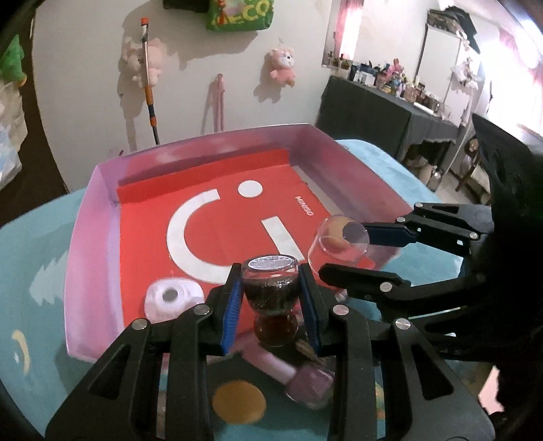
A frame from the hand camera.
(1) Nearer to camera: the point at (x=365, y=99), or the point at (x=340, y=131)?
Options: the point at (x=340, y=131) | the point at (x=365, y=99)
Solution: the point at (x=365, y=99)
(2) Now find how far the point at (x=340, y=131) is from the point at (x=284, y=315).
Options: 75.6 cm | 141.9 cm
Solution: 141.9 cm
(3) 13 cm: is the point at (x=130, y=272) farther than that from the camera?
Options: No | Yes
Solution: Yes
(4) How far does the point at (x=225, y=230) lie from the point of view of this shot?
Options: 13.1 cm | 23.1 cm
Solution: 23.1 cm
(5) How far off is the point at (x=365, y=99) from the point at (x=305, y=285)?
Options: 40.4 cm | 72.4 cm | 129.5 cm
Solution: 129.5 cm
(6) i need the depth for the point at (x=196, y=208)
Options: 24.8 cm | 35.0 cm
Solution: 24.8 cm
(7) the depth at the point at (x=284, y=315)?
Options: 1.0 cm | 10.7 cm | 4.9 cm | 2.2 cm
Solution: 10.7 cm
